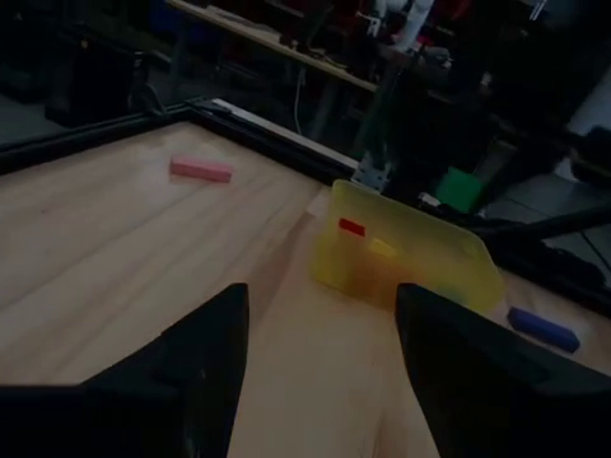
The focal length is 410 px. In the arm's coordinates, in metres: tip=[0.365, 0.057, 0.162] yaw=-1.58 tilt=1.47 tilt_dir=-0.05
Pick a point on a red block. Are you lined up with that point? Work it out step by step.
Red block: pixel (192, 167)
Spot straight below the gripper: below the picture
Offset right in the picture ≈ -0.090 m
Offset up in the picture ≈ 0.398 m
Picture right, in the arm's axes = (cos(yaw), sin(yaw)) = (cos(-1.58), sin(-1.58)) = (-0.009, -1.000)
Picture up, in the arm's axes = (-sin(yaw), cos(yaw)) = (1.000, -0.009)
Move = offset right × picture right + offset up × picture up = -0.090 × (-0.009, -1.000) + 0.398 × (1.000, -0.009) = (0.399, 0.086) m
Goal = tip + move = (0.365, 0.057) + (0.399, 0.086) = (0.764, 0.143) m
Length of the move = √(0.399² + 0.086²) = 0.408 m
Lined up (within 0.02 m)? 0.408 ≥ 0.02, so no
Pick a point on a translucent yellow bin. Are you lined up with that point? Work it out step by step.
Translucent yellow bin: pixel (357, 265)
Spot straight below the gripper: below the picture
Offset right in the picture ≈ 0.100 m
Offset up in the picture ≈ 0.252 m
Picture right, in the arm's axes = (cos(yaw), sin(yaw)) = (cos(-1.58), sin(-1.58)) = (-0.009, -1.000)
Picture up, in the arm's axes = (-sin(yaw), cos(yaw)) = (1.000, -0.009)
Move = offset right × picture right + offset up × picture up = 0.100 × (-0.009, -1.000) + 0.252 × (1.000, -0.009) = (0.251, -0.102) m
Goal = tip + move = (0.365, 0.057) + (0.251, -0.102) = (0.616, -0.045) m
Length of the move = √(0.251² + (-0.102)²) = 0.271 m
Lined up (within 0.02 m)? 0.271 ≥ 0.02, so no
